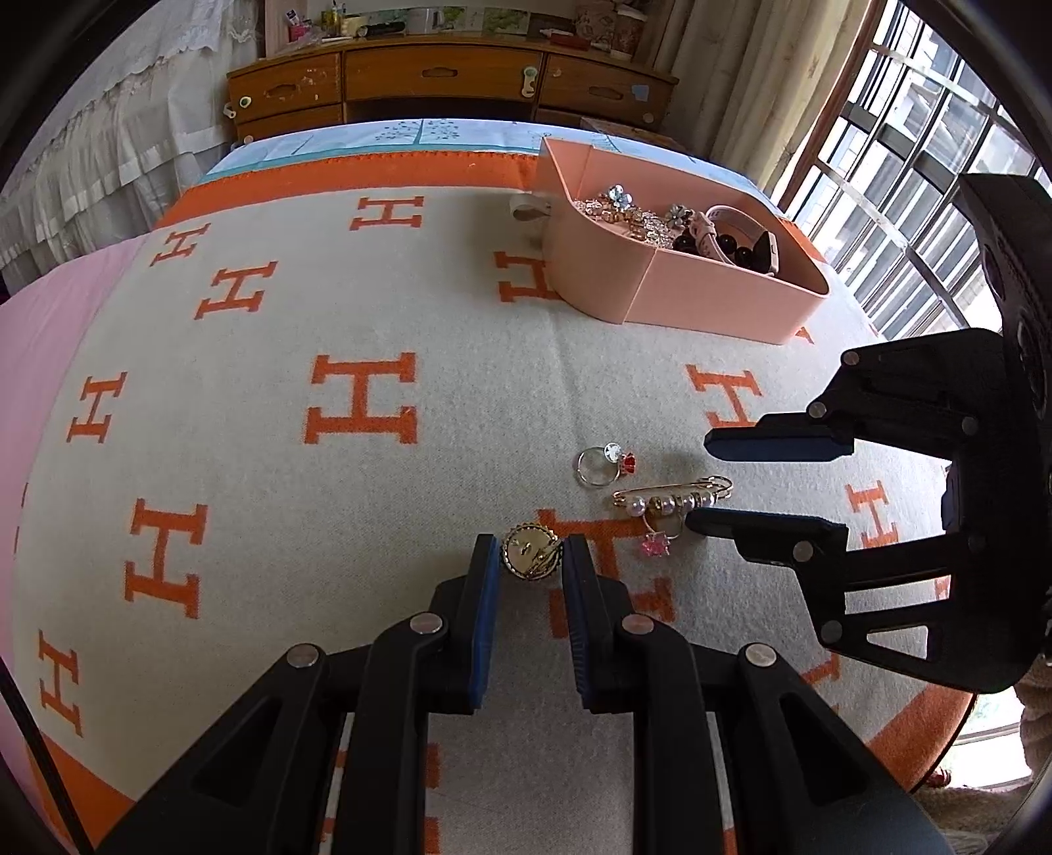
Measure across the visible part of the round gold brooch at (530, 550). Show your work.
Physical size: about 1.9 cm
Opposite edges: (530, 522), (530, 581)
Size in the image = 581 - 522 = 59 px
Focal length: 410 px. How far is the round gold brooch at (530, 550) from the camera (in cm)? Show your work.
Depth = focal length * physical size / size in the image = 410 * 1.9 / 59 = 13.2 cm
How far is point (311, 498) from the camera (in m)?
0.130
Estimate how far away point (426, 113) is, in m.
0.768
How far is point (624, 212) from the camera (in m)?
0.217
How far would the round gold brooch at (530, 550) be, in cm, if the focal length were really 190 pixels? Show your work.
Depth = focal length * physical size / size in the image = 190 * 1.9 / 59 = 6.1 cm
